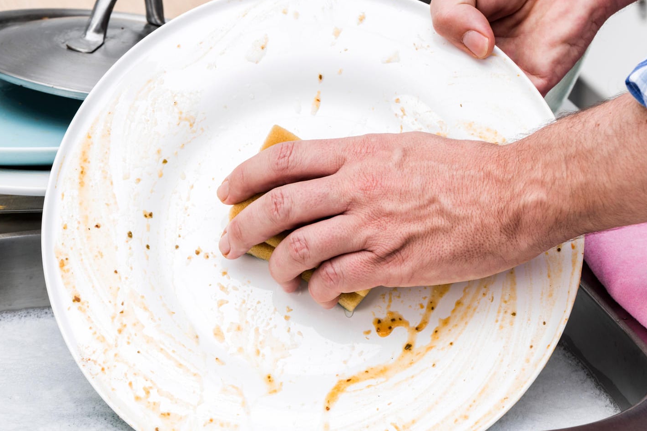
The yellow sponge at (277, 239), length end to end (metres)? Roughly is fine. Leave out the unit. 0.10
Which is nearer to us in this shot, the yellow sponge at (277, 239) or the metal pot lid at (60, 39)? yellow sponge
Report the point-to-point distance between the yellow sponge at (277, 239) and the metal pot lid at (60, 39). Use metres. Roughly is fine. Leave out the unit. 0.23
